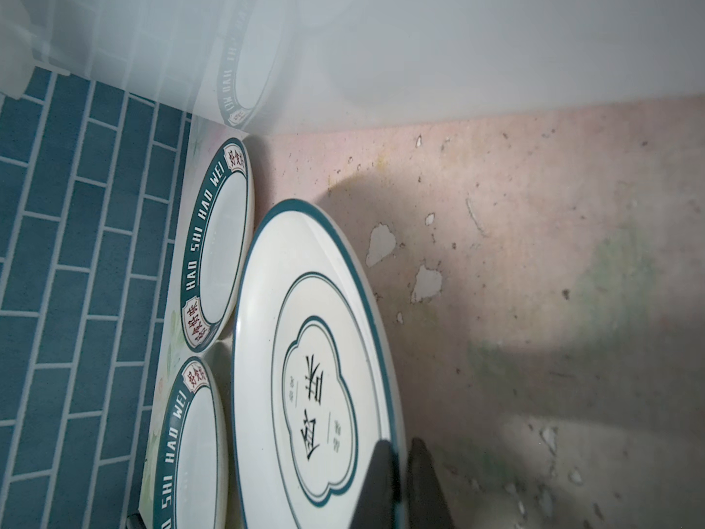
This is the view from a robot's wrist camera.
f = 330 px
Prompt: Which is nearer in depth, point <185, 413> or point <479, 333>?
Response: Point <479, 333>

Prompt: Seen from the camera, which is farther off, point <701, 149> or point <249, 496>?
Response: Point <249, 496>

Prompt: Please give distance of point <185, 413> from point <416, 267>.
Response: 307 mm

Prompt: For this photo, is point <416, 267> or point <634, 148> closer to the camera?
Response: Point <634, 148>

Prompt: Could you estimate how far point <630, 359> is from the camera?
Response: 72 mm

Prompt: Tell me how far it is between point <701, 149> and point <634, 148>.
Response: 13 mm

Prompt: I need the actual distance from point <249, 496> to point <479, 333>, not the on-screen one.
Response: 181 mm

